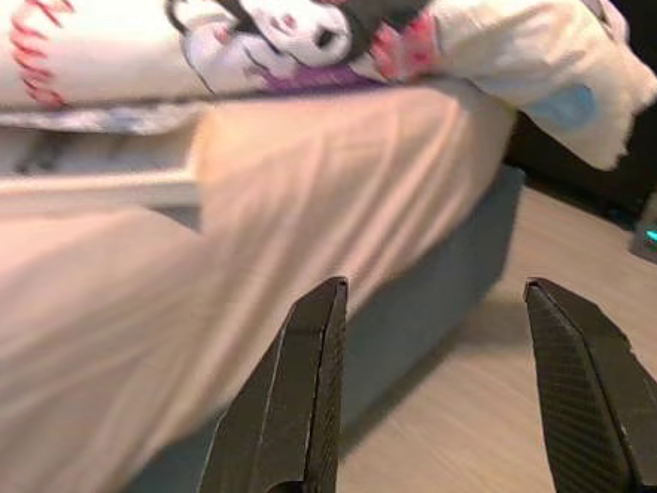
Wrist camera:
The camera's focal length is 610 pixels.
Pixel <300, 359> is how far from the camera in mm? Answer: 85 mm
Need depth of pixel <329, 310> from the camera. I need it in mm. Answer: 97 mm
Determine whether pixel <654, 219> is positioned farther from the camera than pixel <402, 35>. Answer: yep
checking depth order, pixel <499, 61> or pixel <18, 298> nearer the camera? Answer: pixel <18, 298>
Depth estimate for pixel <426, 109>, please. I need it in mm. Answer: 560 mm
